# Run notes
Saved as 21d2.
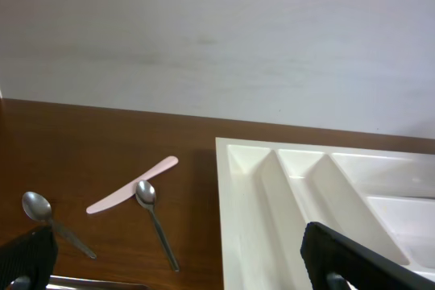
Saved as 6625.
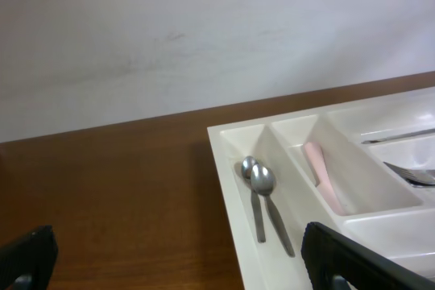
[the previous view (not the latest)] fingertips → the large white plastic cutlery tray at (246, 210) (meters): 0.282
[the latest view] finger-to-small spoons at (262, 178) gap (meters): 0.269
